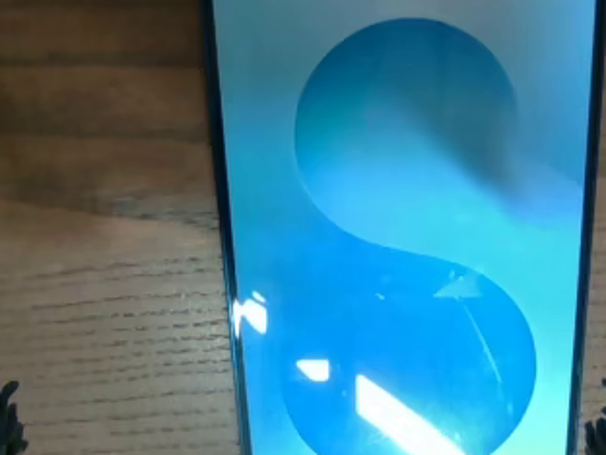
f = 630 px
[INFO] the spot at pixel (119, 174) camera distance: 0.130 meters.
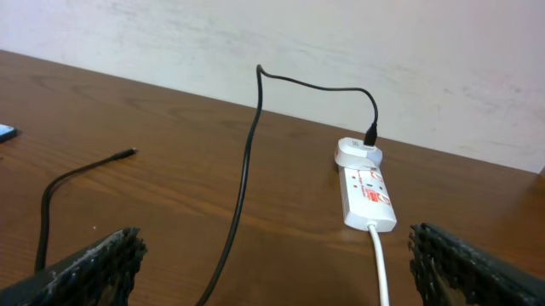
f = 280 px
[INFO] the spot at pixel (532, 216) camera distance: 0.439 meters.
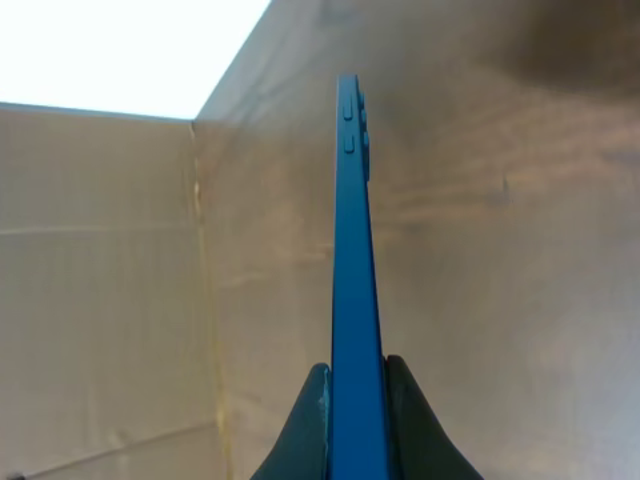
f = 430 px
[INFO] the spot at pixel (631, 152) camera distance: 0.216 meters.
